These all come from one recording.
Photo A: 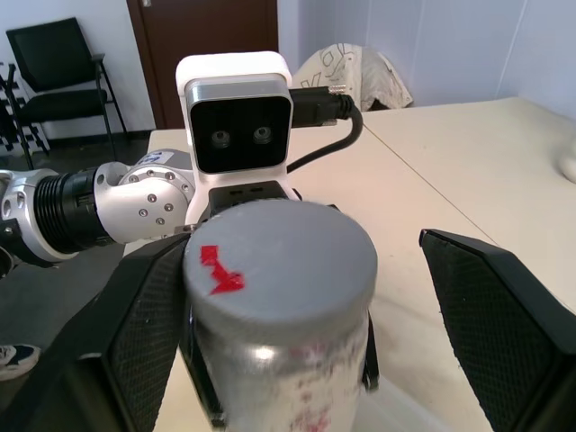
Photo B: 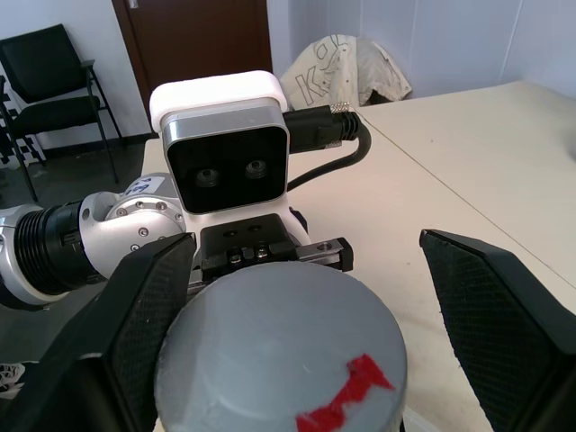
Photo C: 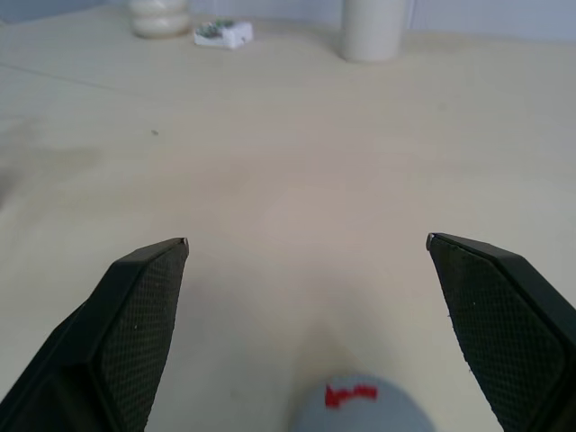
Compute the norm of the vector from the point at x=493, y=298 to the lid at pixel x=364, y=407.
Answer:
About 8 cm
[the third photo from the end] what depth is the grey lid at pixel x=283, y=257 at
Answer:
About 8 cm
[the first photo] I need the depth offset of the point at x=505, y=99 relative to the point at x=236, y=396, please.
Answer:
About 69 cm
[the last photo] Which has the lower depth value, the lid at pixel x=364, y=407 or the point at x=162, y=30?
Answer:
The lid at pixel x=364, y=407
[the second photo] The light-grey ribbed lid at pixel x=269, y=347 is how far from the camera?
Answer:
About 7 cm
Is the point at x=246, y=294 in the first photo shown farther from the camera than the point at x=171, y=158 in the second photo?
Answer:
Nope
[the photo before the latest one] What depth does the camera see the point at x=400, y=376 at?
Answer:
About 6 cm
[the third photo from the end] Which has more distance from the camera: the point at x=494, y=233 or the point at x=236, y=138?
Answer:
The point at x=494, y=233
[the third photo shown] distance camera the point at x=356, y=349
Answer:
About 15 cm
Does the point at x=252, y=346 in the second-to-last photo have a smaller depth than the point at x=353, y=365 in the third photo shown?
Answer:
Yep
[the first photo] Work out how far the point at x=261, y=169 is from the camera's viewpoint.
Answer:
About 17 cm
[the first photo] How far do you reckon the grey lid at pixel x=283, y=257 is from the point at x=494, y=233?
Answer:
About 40 cm
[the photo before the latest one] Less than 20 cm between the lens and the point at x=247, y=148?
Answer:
Yep
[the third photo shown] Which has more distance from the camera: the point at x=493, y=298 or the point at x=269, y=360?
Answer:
The point at x=269, y=360
